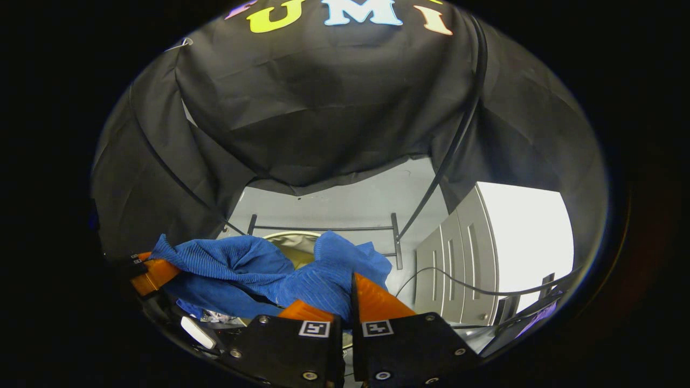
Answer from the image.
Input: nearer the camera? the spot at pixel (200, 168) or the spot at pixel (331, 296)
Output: the spot at pixel (331, 296)
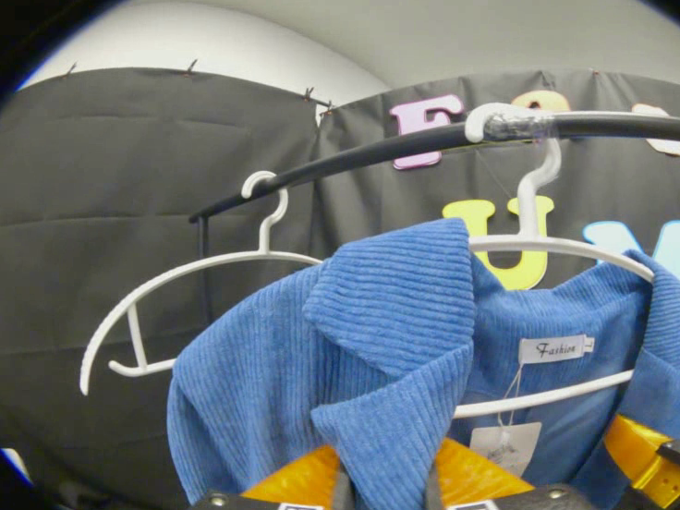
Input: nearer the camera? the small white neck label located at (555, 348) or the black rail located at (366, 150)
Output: the small white neck label
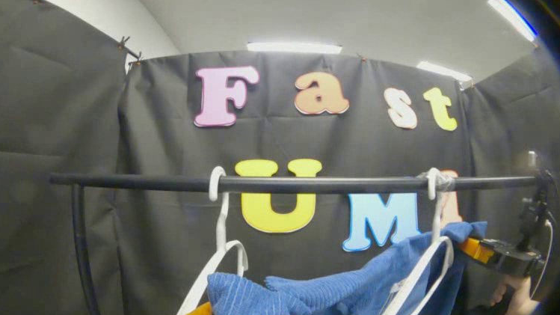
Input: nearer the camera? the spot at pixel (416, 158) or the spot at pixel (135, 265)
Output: the spot at pixel (135, 265)
